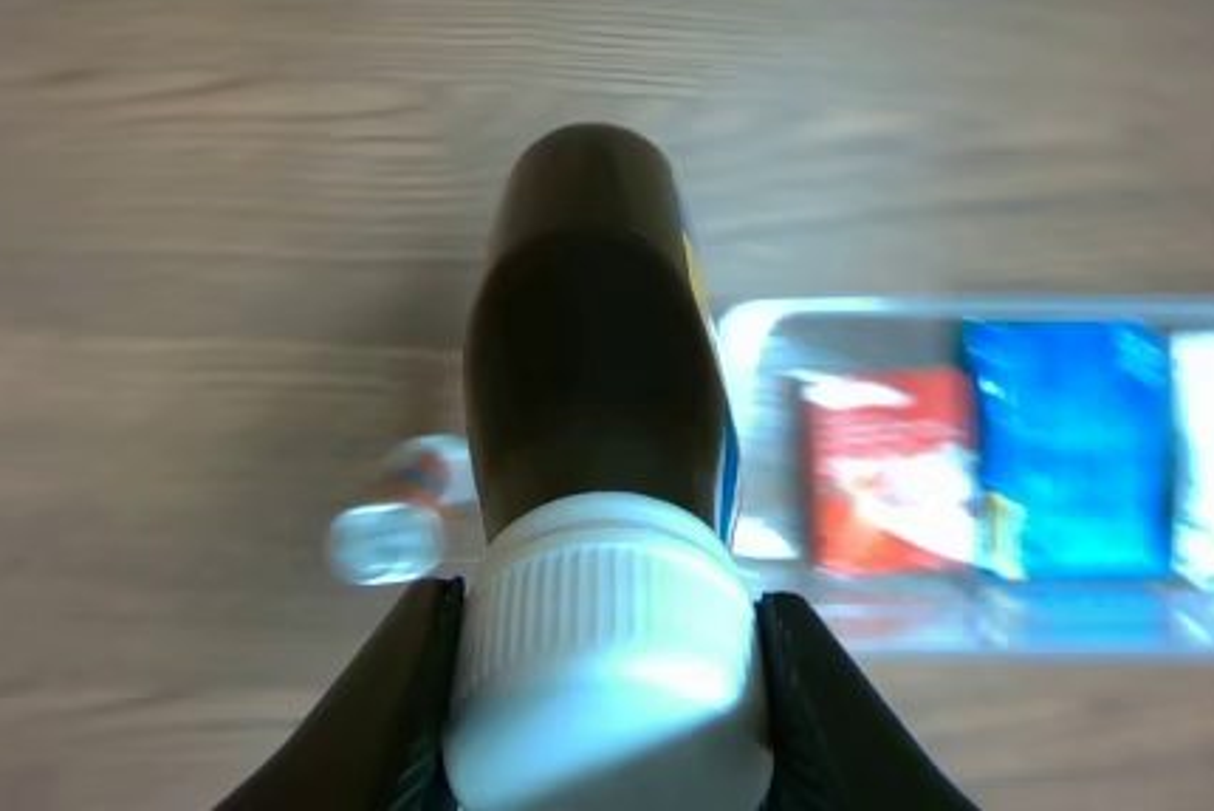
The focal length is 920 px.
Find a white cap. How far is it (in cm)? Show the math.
Position in the image: (611, 679)
Opposite edges: (461, 652), (758, 652)
Size in pixels = 758 − 461 = 297 px
True size ≈ 2.6 cm
Depth = focal length × true size / size in pixels = 920 × 2.6 / 297 = 8.1 cm
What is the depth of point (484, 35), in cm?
43.1
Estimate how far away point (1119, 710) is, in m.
0.447
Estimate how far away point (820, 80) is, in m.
0.440
